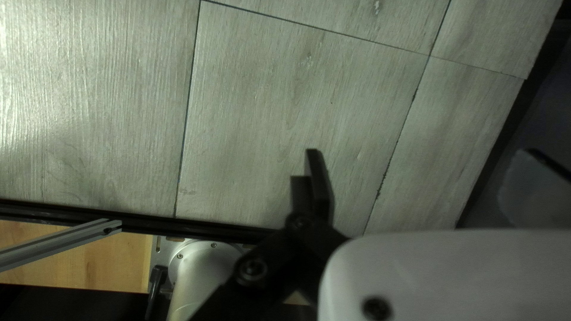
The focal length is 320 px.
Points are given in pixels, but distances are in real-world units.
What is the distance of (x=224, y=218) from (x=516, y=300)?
45.7cm

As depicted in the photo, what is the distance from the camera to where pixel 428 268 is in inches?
2.89

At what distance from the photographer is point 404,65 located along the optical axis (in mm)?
436

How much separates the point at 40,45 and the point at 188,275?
0.338 m

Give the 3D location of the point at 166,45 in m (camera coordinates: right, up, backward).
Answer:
(-0.140, 0.137, -0.391)

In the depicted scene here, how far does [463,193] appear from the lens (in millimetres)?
533

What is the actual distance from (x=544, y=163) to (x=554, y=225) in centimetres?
2.6

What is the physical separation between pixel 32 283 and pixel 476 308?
63.6 cm

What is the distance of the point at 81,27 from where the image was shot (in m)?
0.372

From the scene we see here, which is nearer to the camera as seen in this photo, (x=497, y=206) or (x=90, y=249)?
(x=90, y=249)

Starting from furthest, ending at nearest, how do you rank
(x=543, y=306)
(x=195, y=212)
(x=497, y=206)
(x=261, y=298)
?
1. (x=497, y=206)
2. (x=195, y=212)
3. (x=261, y=298)
4. (x=543, y=306)

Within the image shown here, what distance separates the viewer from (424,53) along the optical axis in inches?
17.03

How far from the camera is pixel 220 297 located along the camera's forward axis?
0.091 metres

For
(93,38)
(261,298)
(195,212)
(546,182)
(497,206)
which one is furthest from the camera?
(497,206)

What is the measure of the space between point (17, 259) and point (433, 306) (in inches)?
17.53

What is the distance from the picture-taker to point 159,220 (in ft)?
1.565

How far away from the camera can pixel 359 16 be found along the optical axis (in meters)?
0.404

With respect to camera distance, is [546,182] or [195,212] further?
[195,212]

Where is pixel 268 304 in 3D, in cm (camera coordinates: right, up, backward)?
(-0.4, -4.5, -9.8)

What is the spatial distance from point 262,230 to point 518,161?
413 mm

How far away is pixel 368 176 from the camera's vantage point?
0.499 meters

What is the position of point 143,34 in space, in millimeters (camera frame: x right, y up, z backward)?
(-165, 147, -383)

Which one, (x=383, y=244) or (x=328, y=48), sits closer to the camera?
(x=383, y=244)
